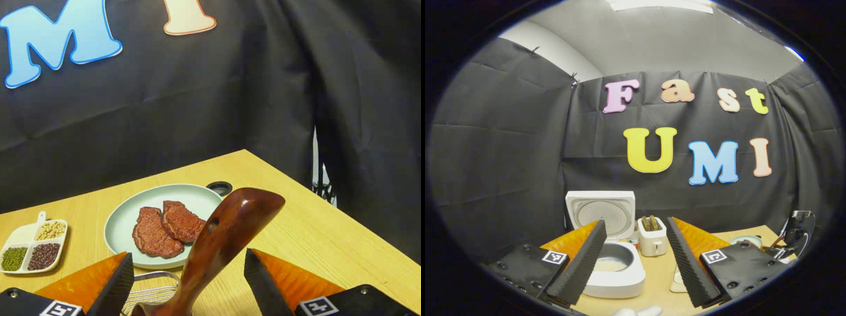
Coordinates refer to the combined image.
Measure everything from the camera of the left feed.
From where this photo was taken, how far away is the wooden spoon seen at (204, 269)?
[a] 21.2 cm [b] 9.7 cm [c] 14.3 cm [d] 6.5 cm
[b]
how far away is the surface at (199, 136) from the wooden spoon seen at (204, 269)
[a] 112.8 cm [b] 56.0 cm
[b]
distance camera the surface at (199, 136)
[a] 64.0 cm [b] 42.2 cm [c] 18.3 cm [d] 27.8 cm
[a]
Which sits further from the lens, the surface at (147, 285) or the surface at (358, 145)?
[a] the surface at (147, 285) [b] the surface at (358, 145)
[b]
